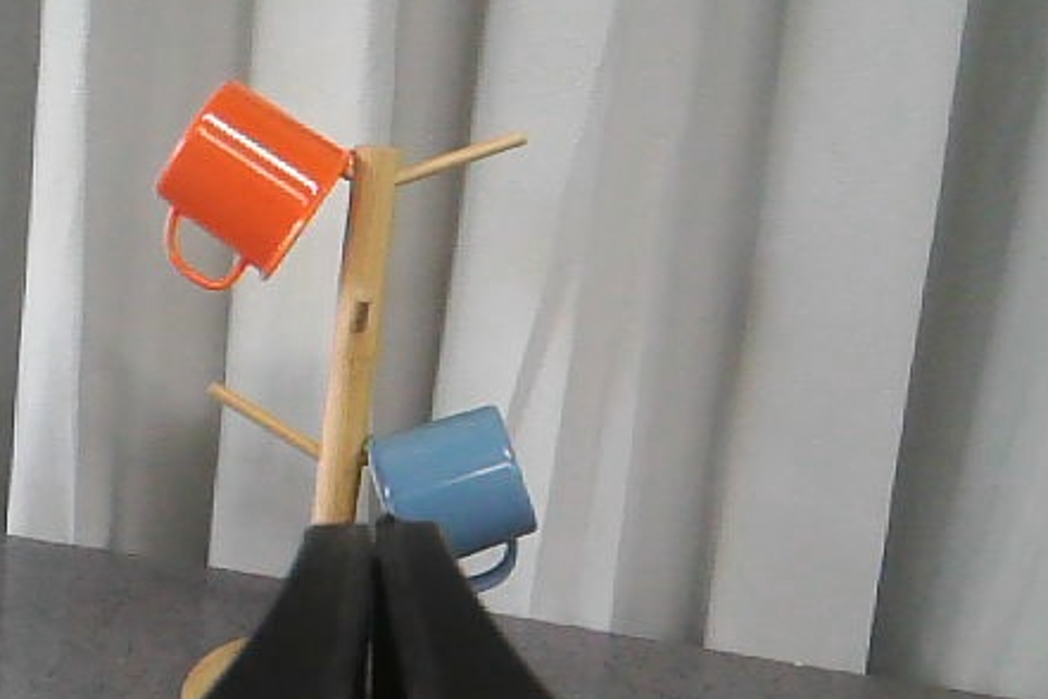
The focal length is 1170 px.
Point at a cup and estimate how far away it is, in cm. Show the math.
Pixel: (250, 174)
Edges: (173, 154), (298, 233)
Size in the image = sqrt((298 - 173)^2 + (233 - 154)^2) = 148 px
True size: about 6.7 cm
Depth = focal length * true size / size in the image = 1170 * 6.7 / 148 = 53.0 cm
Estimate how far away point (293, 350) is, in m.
0.710
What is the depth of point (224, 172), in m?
0.528
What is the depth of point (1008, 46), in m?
0.641
